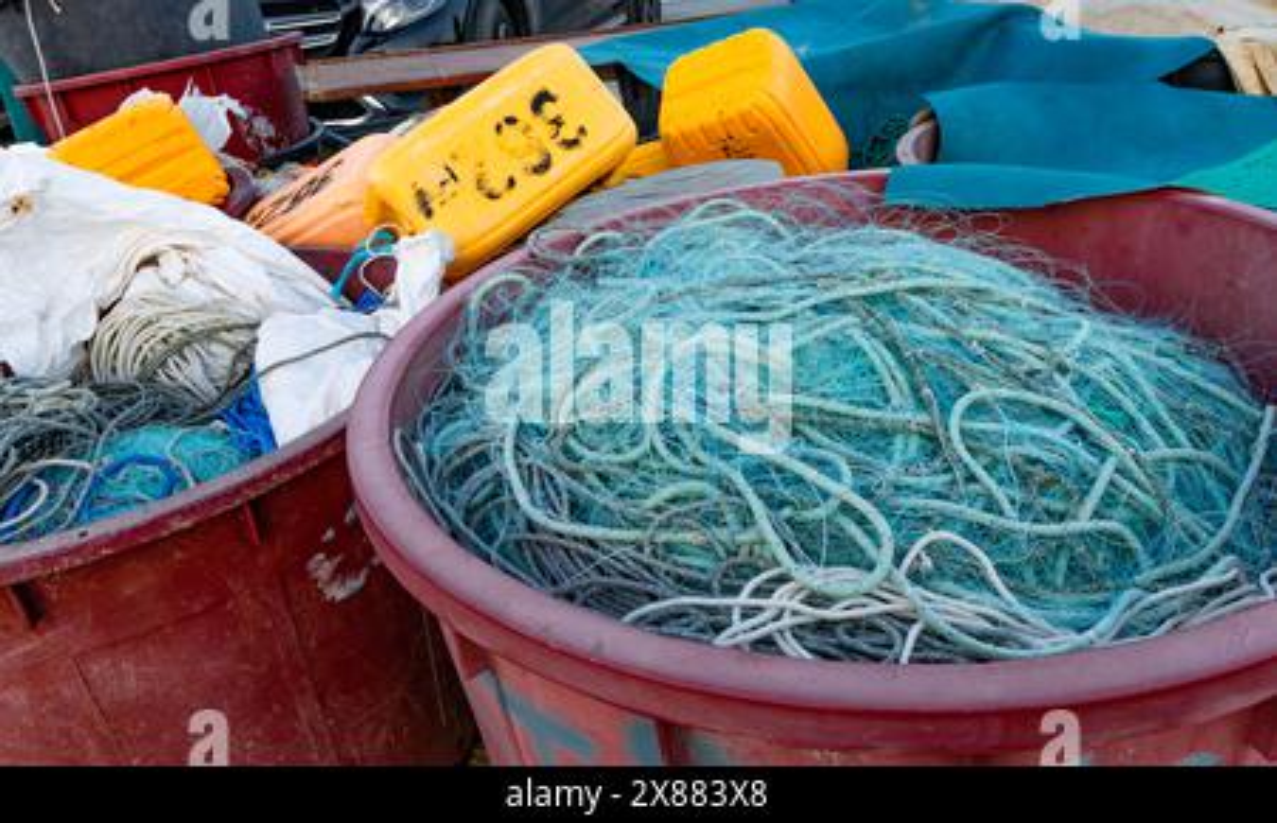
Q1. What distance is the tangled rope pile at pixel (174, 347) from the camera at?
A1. 6.1 feet.

